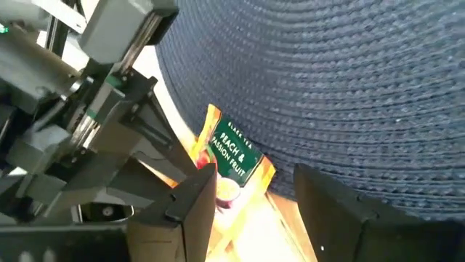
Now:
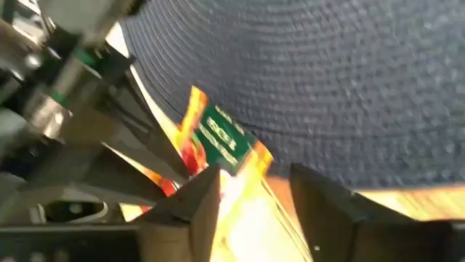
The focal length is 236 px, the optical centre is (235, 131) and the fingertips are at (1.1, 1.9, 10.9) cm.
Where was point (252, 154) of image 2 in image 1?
[258, 167]
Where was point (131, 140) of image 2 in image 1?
[151, 151]
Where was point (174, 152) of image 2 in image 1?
[189, 162]
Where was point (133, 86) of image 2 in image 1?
[154, 103]
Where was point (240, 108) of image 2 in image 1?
[250, 126]
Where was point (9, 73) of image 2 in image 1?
[57, 96]
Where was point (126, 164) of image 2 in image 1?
[148, 172]
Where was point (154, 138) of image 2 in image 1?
[172, 149]
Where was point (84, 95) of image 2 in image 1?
[113, 112]
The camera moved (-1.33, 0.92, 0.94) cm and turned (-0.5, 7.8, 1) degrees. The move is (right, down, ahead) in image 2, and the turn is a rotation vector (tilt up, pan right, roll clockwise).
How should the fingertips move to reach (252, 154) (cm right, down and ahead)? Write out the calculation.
In image 1: (258, 167)
Lens distortion: small
Without the rotation = (258, 167) rotated by (0.5, -7.8, -1) degrees = (226, 165)
Shift in x = 226 - 252 = -26 px
Pixels from centre = 226 - 235 = -9 px
Depth = (focal length * move right - pixels from centre * move ahead) / shift = (236 * (-1.33) - (-9) * 0.94) / (-26) = (-313.88 - (-8.46)) / (-26) = -305.42 / (-26) = 11.7 cm
Right of the camera = (x - centre x) * depth / focal length = (252 - 235) * 11.7 / 236 = 0.8 cm
Down from the camera = (y - centre y) * depth / focal length = (154 - 131) * 11.7 / 236 = 1.1 cm
Offset = (right, down, depth) - fingertips = (0.8, 1.1, 11.7) - (1.1, 1.9, 10.9) = (-0.3, -0.8, 0.8) cm
Is that point where the fingertips would close? maybe
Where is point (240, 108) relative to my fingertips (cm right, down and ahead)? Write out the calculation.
In image 1: (250, 126)
Lens distortion: small
Without the rotation = (250, 126) rotated by (0.5, -7.8, -1) degrees = (218, 124)
Shift in x = 218 - 240 = -22 px
Pixels from centre = 218 - 235 = -17 px
Depth = (focal length * move right - pixels from centre * move ahead) / shift = (236 * (-1.33) - (-17) * 0.94) / (-22) = (-313.88 - (-15.98)) / (-22) = -297.9 / (-22) = 13.5 cm
Right of the camera = (x - centre x) * depth / focal length = (240 - 235) * 13.5 / 236 = 0.3 cm
Down from the camera = (y - centre y) * depth / focal length = (108 - 131) * 13.5 / 236 = -1.3 cm
Offset = (right, down, depth) - fingertips = (0.3, -1.3, 13.5) - (1.1, 1.9, 10.9) = (-0.8, -3.2, 2.6) cm
Is that point where the fingertips would close? no
